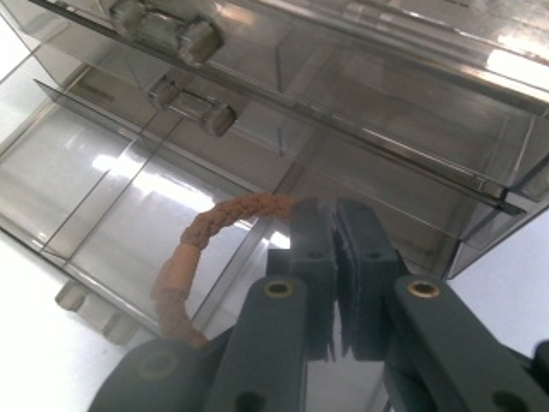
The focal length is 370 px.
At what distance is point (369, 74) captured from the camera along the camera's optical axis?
8.9 cm

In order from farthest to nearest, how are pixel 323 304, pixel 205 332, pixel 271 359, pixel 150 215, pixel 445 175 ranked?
pixel 150 215, pixel 205 332, pixel 445 175, pixel 323 304, pixel 271 359

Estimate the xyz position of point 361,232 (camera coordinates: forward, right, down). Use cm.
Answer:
(8.5, 2.0, 0.6)

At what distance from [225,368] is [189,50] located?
0.280 feet

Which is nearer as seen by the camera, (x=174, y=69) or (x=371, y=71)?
(x=371, y=71)

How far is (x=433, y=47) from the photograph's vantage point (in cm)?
7.7

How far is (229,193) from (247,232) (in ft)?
0.076

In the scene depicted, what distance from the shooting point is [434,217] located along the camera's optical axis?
123 mm

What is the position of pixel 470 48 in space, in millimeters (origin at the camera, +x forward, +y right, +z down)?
(76, 42, -33)

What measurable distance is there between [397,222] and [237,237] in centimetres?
7.3

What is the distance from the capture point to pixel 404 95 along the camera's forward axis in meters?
0.089

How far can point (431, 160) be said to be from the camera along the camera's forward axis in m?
0.102

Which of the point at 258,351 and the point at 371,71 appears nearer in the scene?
the point at 258,351

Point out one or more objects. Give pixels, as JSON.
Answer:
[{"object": "transparent grey compartment box", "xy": [105, 172]}]

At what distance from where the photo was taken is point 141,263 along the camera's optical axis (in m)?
0.172

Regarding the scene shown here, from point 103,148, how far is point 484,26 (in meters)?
0.182

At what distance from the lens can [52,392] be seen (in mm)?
152

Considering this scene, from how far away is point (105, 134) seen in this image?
0.668ft
